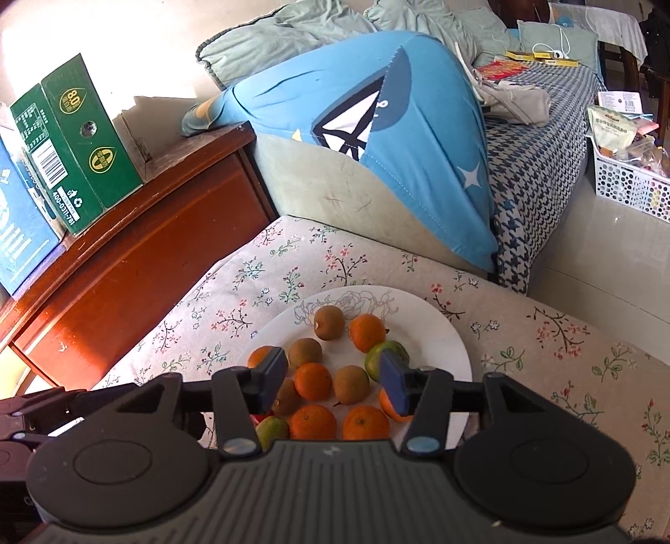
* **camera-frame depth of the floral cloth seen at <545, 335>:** 7.8 inches
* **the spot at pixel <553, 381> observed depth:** 6.9 inches
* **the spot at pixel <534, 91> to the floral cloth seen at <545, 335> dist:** 17.7 inches
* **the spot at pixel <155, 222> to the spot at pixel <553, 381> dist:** 17.9 inches
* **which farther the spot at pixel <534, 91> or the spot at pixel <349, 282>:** the spot at pixel <534, 91>
